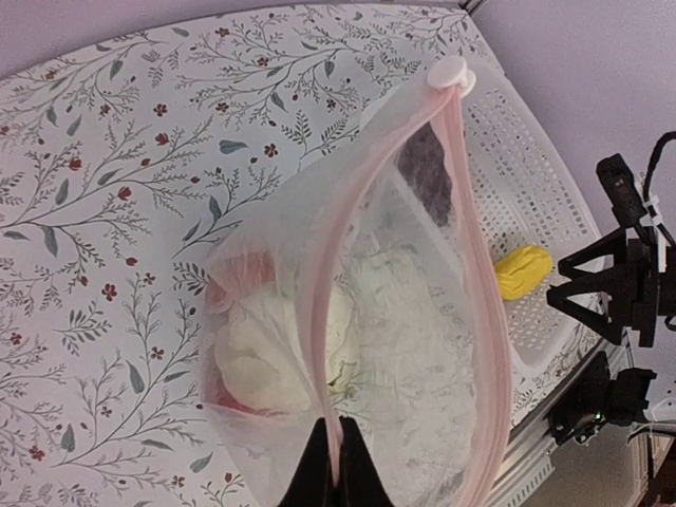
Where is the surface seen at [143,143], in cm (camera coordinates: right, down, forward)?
(-21.4, -11.9, 35.3)

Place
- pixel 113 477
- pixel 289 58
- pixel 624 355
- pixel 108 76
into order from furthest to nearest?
pixel 624 355 > pixel 289 58 > pixel 108 76 > pixel 113 477

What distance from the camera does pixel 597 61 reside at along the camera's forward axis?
456mm

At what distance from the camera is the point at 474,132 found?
495 mm

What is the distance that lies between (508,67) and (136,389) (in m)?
0.826

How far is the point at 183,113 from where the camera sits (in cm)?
37.4

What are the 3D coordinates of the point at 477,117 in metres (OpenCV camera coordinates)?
(0.211, -0.193, 0.479)

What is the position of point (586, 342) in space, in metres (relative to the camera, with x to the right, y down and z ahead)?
(0.456, 0.170, 0.528)

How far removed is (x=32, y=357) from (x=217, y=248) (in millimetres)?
241

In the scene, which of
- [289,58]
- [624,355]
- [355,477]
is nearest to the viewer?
[355,477]

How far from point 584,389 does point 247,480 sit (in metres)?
0.540

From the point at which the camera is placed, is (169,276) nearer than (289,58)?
Yes

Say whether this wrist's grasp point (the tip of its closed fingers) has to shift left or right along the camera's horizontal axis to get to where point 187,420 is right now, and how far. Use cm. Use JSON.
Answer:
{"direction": "left", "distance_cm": 15.0}

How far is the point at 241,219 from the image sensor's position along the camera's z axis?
37.6 cm

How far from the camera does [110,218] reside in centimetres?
32.9

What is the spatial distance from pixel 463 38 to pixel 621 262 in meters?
0.509

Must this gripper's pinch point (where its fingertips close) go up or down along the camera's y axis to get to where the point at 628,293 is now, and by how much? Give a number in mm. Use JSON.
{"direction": "up", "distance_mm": 19}

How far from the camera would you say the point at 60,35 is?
31.0 cm

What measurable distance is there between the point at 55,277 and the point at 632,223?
52.5cm

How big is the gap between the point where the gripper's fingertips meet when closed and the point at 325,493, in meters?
0.032

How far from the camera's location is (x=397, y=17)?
51.9 cm

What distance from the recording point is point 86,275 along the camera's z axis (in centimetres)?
31.0

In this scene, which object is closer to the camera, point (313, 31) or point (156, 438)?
point (156, 438)

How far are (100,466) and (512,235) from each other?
0.613m

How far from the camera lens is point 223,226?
1.207 ft

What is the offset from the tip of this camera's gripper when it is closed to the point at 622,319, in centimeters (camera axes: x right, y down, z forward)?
(22.4, 0.3, 12.2)

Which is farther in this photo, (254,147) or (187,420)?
(254,147)
